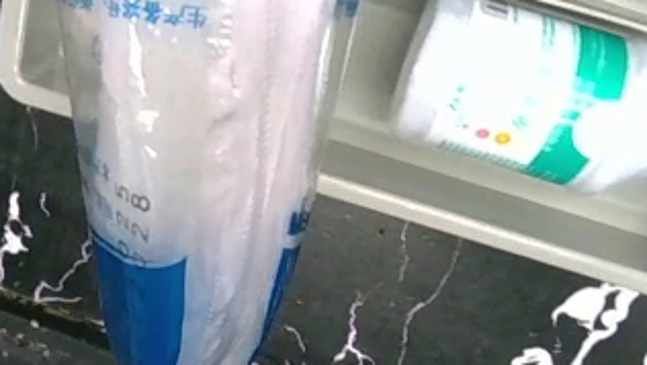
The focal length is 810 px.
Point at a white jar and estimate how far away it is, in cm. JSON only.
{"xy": [547, 97], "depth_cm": 21.5}
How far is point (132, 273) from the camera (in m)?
0.102
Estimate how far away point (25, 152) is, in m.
0.302
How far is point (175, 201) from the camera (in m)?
0.095
